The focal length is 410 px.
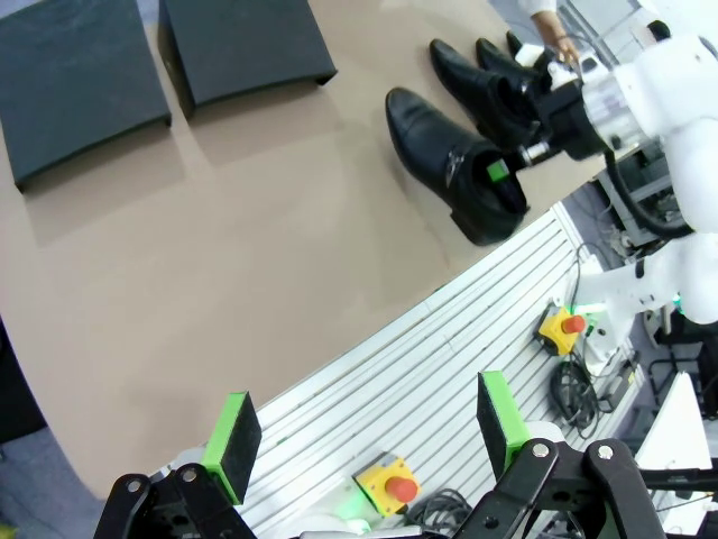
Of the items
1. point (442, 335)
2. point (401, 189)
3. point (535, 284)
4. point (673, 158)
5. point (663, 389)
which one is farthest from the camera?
point (663, 389)

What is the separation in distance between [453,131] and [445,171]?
0.220 ft

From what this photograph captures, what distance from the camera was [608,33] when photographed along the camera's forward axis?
9.290 ft

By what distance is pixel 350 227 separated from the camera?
55.8 centimetres

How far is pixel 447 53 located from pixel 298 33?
319 millimetres

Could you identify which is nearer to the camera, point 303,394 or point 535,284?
point 303,394

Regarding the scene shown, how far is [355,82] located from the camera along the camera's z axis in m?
0.627

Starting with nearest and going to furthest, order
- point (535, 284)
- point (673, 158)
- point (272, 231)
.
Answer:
point (673, 158) < point (272, 231) < point (535, 284)

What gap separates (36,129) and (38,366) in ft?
0.894

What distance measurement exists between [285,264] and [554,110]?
380 mm

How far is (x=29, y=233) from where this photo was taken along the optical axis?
15.03 inches

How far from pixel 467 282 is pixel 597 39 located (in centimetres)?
376.7

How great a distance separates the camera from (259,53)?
484 millimetres

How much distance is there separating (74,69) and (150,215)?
21.6 cm

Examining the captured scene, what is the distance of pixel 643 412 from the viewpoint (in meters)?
2.083

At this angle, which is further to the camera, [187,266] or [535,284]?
[535,284]

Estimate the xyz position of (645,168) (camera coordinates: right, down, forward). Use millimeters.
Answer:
(1976, -744, 2283)

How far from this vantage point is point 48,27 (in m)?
0.334

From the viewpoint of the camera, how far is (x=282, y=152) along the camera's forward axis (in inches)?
21.40

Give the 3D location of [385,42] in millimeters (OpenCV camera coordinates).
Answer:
(47, -440, 682)

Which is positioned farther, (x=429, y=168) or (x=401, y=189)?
(x=401, y=189)

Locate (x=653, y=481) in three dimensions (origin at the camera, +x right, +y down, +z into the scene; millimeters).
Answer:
(502, 351, 507)

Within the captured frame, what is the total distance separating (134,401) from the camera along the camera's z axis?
397 millimetres
